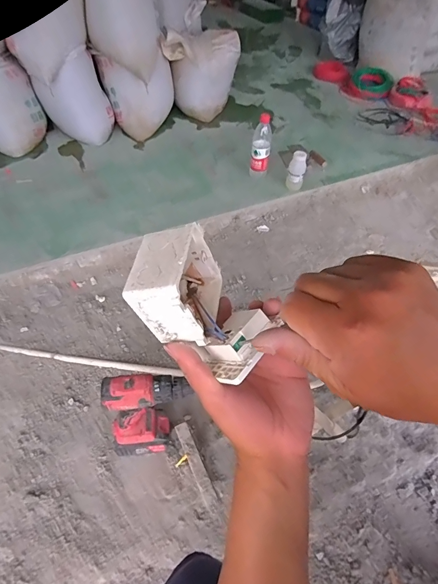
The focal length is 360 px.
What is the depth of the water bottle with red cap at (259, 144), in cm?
126.6
